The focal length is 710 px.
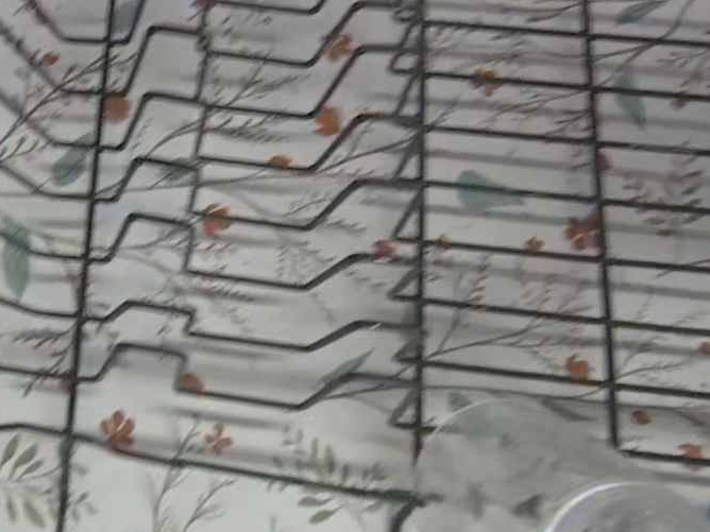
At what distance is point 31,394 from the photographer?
30.6 centimetres

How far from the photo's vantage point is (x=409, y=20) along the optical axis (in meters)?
0.397

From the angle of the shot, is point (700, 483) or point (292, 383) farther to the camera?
point (700, 483)

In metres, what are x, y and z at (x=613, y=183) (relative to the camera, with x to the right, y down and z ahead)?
(0.113, -0.038, 0.409)

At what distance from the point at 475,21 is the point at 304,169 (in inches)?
4.62

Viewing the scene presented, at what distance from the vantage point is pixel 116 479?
0.311 meters

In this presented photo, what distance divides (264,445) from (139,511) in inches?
2.47

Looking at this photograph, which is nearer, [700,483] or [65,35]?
[65,35]

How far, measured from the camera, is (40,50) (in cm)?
33.9

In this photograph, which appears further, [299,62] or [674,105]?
[674,105]

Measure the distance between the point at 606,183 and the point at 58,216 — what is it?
0.264 m

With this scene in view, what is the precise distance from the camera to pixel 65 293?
12.55 inches

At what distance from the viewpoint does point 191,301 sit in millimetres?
336

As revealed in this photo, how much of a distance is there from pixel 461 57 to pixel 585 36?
0.053m

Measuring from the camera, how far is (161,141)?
13.65 inches

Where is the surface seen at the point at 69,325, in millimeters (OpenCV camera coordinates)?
(-131, 27, 317)

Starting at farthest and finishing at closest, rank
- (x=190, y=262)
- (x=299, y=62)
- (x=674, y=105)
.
(x=674, y=105) > (x=299, y=62) > (x=190, y=262)

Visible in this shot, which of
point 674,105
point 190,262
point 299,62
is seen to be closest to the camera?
point 190,262

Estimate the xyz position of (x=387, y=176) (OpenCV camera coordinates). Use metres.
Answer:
(0.012, -0.041, 0.376)

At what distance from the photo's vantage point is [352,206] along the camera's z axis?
1.207 ft

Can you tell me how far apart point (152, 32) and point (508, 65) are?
180 millimetres

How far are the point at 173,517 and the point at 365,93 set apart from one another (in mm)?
214

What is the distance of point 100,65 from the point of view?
13.60 inches
